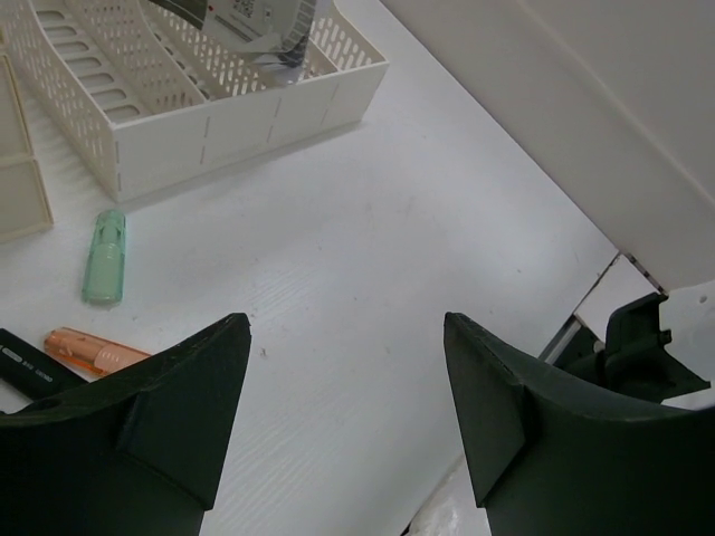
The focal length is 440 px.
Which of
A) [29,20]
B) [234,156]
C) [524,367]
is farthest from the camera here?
[234,156]

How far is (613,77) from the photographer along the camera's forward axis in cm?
58.4

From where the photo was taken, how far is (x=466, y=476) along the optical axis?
384mm

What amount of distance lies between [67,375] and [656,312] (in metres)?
0.462

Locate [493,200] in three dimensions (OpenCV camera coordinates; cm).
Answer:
(18.3, -10.2, 60.2)

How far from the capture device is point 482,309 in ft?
1.613

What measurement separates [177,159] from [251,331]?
168mm

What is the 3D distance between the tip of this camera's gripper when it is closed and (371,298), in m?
0.290

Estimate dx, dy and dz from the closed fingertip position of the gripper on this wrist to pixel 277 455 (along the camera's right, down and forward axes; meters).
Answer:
(-0.058, 0.122, 0.182)

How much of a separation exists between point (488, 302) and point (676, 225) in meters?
0.332

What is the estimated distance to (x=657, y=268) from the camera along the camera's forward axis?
650mm

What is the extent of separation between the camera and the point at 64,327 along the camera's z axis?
31.1 centimetres

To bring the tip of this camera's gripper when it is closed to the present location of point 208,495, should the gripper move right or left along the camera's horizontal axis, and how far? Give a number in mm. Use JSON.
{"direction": "left", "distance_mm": 33}

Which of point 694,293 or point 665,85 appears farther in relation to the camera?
point 665,85

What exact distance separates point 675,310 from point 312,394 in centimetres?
30.9

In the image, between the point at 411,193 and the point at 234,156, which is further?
the point at 411,193

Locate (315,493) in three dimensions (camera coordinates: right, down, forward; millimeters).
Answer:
(-34, 166, 329)

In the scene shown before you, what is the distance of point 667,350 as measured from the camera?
347 millimetres

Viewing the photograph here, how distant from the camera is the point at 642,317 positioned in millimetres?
383

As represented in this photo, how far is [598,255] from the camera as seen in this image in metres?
0.639

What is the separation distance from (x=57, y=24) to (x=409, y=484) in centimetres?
56.4

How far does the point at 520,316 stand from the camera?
1.675 ft

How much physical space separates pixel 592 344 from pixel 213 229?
45.6cm

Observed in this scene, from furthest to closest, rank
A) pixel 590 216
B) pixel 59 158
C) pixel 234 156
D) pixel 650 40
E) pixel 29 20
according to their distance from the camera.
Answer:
pixel 590 216 > pixel 650 40 > pixel 234 156 > pixel 59 158 > pixel 29 20

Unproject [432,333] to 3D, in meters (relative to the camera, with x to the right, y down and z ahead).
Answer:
(0.074, 0.060, 0.447)

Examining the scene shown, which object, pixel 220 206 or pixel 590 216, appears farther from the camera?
pixel 590 216

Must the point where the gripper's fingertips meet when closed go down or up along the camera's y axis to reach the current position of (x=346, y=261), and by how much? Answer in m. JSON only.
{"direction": "up", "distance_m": 0.029}
